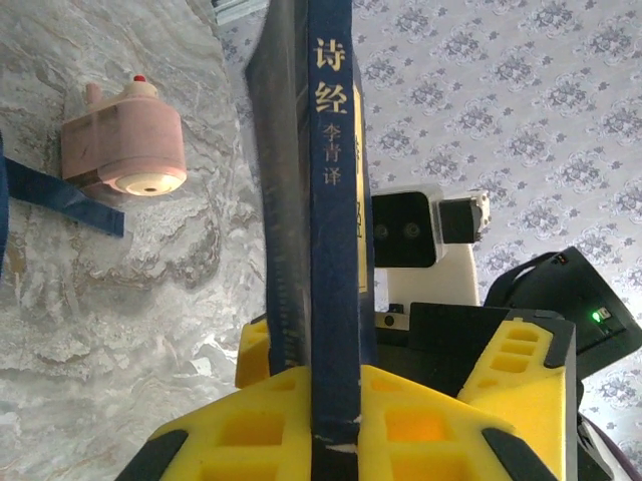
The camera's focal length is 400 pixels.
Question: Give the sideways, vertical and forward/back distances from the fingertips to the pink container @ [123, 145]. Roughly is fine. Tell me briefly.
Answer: I'd say 15 centimetres to the left, 1 centimetre up and 22 centimetres forward.

